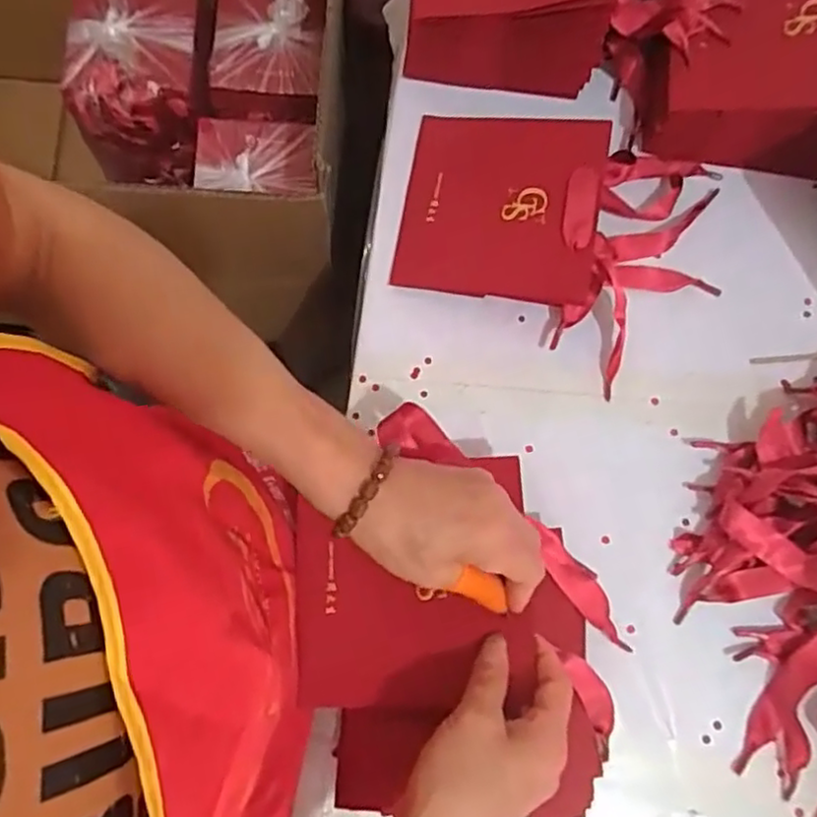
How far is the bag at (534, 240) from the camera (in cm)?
47.0
